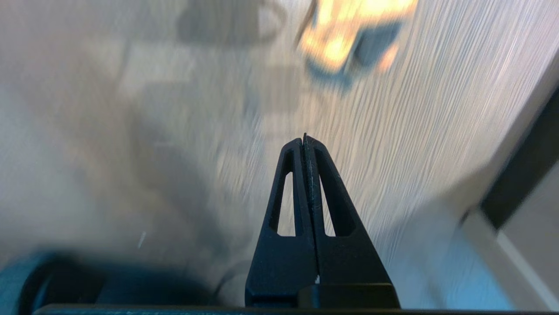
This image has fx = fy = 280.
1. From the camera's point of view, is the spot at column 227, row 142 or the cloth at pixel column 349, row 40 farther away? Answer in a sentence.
The spot at column 227, row 142 is further.
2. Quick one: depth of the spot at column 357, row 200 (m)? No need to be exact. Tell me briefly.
Approximately 0.46 m.
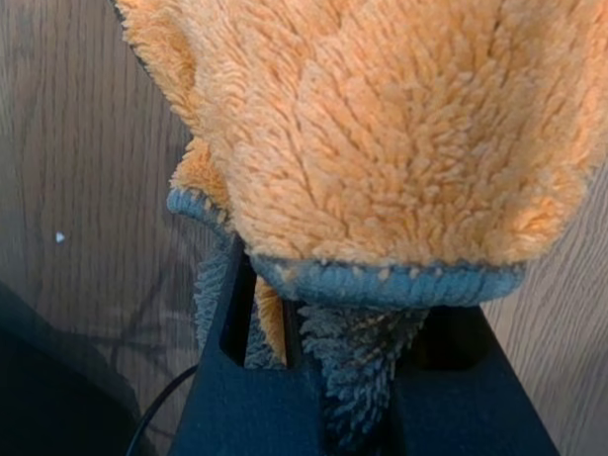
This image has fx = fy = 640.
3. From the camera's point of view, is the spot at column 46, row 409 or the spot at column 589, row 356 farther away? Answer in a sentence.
The spot at column 589, row 356 is further.
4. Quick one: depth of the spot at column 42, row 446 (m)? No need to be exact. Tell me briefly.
Approximately 0.41 m.
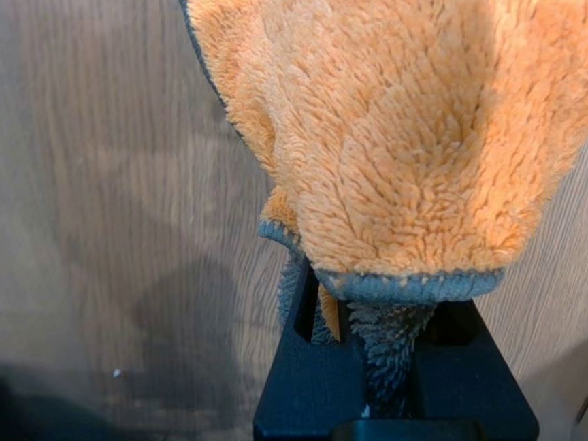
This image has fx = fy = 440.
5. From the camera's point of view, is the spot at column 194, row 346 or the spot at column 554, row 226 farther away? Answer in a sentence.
The spot at column 194, row 346 is further.
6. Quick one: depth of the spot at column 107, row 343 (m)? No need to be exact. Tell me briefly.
Approximately 0.49 m.
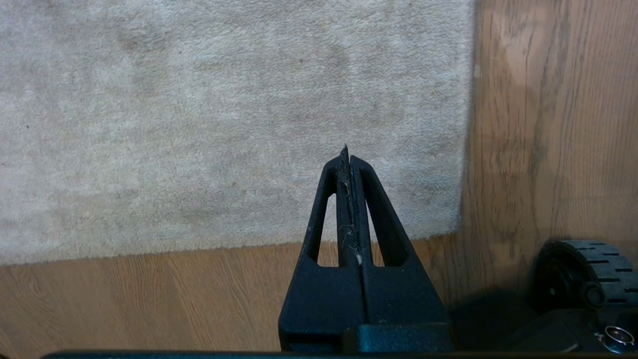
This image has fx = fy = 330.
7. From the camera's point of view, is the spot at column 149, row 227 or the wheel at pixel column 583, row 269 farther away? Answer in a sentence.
The spot at column 149, row 227 is further.
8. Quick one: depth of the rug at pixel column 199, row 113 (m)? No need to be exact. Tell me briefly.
Approximately 0.46 m.
